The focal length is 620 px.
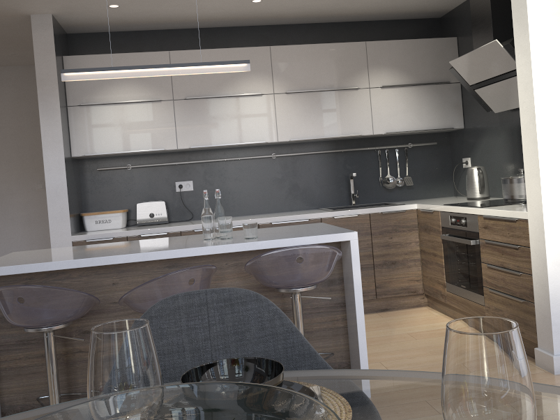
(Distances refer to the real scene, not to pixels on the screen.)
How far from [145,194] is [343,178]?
1.74m

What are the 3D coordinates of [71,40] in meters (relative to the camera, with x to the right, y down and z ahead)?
(-1.74, -1.42, 5.13)

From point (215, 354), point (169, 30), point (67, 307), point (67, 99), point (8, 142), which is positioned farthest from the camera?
point (8, 142)

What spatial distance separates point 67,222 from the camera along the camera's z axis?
461cm

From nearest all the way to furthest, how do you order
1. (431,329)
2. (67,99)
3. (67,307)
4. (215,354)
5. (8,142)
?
(215,354), (67,307), (431,329), (67,99), (8,142)

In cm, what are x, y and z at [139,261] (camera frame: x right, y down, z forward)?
(-71, 26, 313)

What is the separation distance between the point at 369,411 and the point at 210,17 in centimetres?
448

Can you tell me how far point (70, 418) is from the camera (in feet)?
1.79

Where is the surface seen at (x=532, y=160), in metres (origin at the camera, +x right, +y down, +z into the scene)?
(1.35, -0.26, 3.28)

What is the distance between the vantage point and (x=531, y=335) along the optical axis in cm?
347

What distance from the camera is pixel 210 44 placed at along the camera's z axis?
5.31 meters

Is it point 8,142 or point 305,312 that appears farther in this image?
point 8,142

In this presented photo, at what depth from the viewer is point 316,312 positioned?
3.28 metres

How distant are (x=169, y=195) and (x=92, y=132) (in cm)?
84

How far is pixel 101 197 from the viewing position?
522cm

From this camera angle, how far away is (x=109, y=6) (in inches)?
176

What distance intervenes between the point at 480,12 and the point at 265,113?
72.0 inches

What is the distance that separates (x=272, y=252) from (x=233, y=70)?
113 cm

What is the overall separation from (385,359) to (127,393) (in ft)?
11.1

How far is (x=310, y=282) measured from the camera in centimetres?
287

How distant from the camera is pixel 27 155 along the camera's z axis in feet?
20.5

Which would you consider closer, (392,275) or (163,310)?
(163,310)
